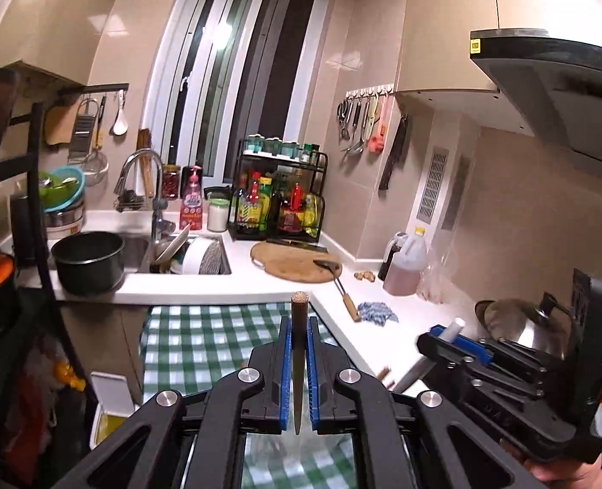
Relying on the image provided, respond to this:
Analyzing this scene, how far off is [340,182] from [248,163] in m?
0.404

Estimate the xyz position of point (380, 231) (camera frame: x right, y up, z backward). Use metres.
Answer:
(0.301, 0.051, -0.974)

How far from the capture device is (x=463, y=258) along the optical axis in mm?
907

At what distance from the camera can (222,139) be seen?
115.5 cm

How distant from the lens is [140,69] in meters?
0.799

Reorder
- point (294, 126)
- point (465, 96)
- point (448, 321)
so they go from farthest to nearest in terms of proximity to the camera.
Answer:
point (294, 126)
point (448, 321)
point (465, 96)

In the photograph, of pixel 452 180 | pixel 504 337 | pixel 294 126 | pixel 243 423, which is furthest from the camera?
pixel 294 126

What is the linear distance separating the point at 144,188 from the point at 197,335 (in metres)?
0.820

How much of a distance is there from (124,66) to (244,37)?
580mm

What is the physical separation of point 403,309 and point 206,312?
61.4 centimetres

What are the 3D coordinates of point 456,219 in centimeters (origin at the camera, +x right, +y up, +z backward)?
(61.3, 10.7, -91.4)

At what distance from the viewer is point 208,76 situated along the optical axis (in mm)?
1018

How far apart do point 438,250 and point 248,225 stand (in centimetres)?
78.3

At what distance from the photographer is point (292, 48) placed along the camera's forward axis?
3.518 feet

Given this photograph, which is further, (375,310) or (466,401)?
(375,310)

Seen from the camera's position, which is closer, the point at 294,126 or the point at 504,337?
the point at 504,337

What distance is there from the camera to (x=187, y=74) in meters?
0.984

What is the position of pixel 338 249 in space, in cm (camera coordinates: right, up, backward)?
(15.4, -1.9, -108.6)

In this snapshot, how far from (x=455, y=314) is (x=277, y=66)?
135.6cm

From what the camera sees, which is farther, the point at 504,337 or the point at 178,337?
the point at 178,337

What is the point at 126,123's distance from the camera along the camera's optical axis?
2.831 feet

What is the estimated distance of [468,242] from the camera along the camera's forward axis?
0.885m

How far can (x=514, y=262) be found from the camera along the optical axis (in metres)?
0.693
